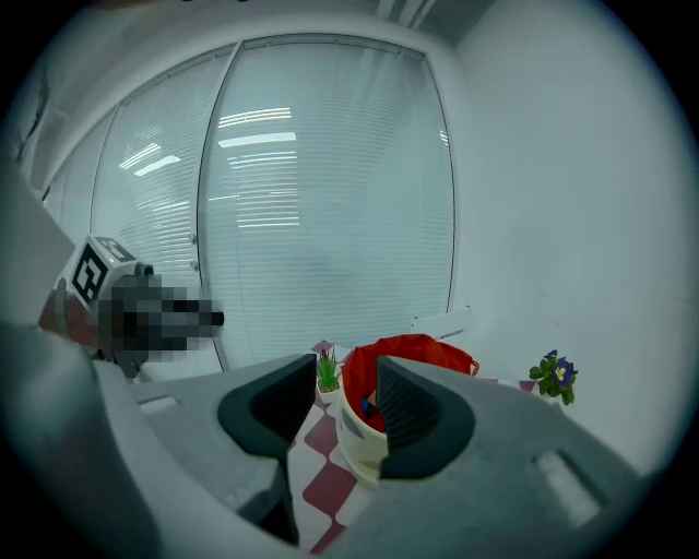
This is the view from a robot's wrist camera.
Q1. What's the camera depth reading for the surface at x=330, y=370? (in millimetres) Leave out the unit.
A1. 353

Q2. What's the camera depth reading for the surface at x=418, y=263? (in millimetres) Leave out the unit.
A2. 678

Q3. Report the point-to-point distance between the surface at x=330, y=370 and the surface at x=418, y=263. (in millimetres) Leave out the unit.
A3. 550

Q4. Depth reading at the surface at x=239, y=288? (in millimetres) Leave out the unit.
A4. 578

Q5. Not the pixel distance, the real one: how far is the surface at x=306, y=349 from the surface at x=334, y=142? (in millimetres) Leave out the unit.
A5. 861

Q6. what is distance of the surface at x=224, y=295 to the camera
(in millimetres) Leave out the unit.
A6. 571

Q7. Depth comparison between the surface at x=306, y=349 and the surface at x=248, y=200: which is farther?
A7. surface at x=306, y=349

